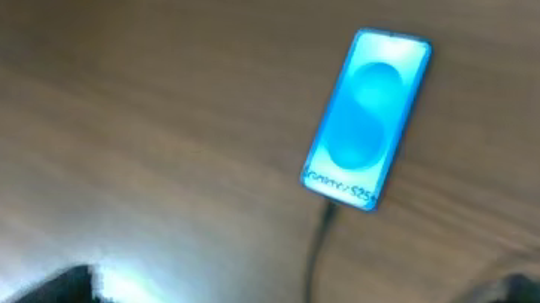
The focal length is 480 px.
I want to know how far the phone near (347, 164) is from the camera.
0.425 meters
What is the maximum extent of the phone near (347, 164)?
0.160 meters
